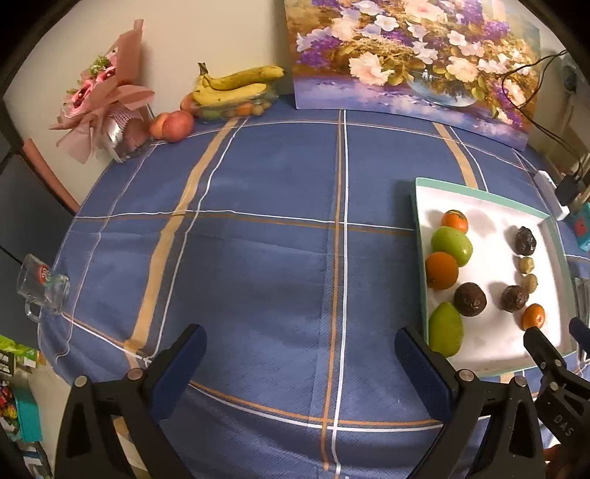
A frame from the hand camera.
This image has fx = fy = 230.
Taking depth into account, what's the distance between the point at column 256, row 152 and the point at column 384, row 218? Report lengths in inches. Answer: 8.8 inches.
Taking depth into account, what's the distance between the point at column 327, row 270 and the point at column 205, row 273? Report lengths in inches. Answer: 5.4 inches.
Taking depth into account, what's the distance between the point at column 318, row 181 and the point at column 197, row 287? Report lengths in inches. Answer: 7.9 inches.
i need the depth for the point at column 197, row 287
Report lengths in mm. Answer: 236 millimetres.
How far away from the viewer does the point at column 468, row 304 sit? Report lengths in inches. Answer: 6.7 inches.
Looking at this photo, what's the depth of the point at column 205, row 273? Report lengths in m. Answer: 0.243 metres.
